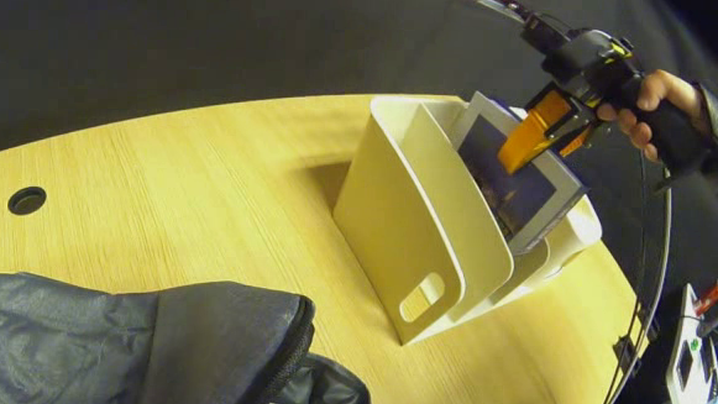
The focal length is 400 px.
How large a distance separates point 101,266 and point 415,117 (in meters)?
0.42

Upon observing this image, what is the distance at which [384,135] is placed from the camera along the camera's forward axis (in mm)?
420

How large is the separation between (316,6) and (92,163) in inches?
17.17

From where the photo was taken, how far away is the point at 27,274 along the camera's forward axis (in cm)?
29.4

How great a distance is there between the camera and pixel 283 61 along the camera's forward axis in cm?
61.5

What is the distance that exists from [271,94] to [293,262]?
368 millimetres

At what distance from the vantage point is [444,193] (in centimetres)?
46.3

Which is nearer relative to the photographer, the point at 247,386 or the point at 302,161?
the point at 247,386

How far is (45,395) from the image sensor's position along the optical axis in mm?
220

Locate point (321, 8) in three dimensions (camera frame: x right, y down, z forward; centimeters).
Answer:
(-1.8, -34.3, 55.7)

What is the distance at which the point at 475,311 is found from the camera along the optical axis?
52.1cm

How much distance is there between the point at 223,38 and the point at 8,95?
1.038ft

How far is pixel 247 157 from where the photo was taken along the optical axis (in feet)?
1.87

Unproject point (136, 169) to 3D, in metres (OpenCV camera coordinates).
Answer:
(-0.297, -0.061, 0.482)

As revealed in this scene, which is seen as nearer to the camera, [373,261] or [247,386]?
[247,386]

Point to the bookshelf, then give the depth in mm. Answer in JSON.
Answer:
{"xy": [403, 215], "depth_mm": 420}

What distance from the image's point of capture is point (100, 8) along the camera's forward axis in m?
0.36

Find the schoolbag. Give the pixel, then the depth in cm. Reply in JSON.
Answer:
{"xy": [88, 388], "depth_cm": 24.5}
